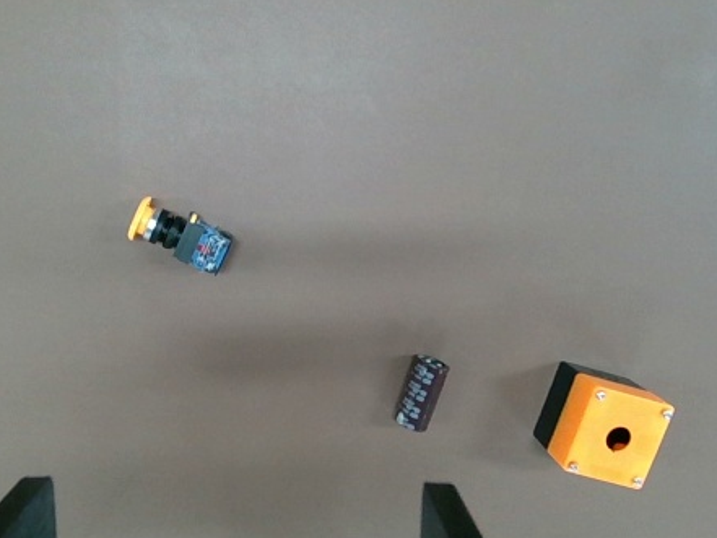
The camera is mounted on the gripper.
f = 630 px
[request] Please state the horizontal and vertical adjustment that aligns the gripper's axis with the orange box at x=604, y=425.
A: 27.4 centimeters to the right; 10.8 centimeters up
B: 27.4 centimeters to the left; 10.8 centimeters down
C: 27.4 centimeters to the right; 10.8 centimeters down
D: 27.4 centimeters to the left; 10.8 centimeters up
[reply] C
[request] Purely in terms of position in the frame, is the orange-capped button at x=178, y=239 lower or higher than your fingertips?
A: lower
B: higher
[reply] B
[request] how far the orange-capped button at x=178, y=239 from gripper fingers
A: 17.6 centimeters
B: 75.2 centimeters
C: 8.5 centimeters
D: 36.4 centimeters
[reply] D
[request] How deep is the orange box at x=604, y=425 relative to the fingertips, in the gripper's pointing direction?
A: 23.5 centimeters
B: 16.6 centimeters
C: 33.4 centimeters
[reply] C
